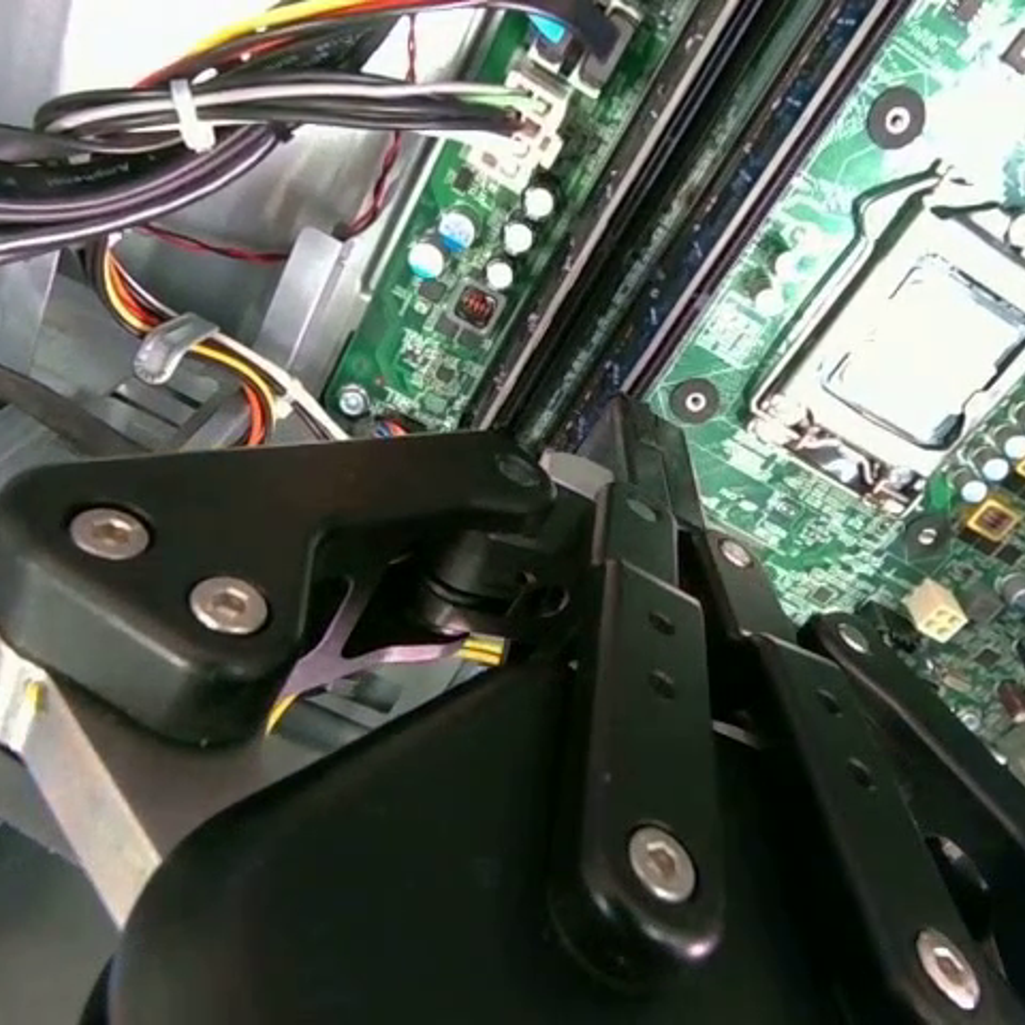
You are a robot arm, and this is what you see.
If the wrist turned the camera away from the motherboard near column 959, row 389, would it be turning left or right?
left
Is the processor socket more or less of a hazard to an arm working on the left side of the view than to one on the right?
less
Which vertical edge of the picture, left or right, is furthest from the motherboard near column 959, row 389?
left
